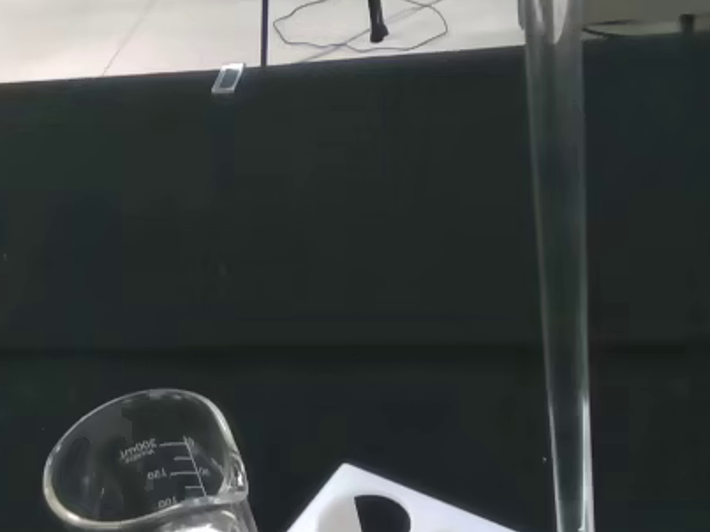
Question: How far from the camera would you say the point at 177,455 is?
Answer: About 43 cm

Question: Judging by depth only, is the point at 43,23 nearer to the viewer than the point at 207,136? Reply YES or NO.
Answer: NO

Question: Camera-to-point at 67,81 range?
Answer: About 89 cm

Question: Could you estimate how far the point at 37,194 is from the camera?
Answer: About 75 cm

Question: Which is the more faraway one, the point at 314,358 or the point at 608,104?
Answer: The point at 608,104

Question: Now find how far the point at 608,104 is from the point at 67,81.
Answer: About 44 cm

